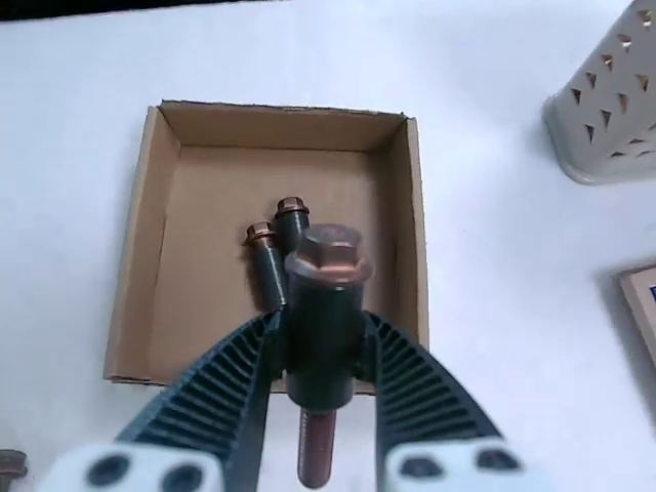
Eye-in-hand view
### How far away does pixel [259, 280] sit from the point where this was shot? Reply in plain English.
The camera is separated from pixel [259, 280] by 26.9 centimetres.

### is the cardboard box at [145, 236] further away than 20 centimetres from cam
yes

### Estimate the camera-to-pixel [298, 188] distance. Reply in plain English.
From the viewpoint of this photo, pixel [298, 188] is 30.1 centimetres away.

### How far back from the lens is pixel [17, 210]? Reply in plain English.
Pixel [17, 210] appears at a camera distance of 28.7 centimetres.

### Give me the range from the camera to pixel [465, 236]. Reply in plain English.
Looking through the camera, pixel [465, 236] is about 30.2 centimetres away.

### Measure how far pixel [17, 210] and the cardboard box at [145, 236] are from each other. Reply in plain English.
Measured point to point, pixel [17, 210] and the cardboard box at [145, 236] are 9.6 centimetres apart.

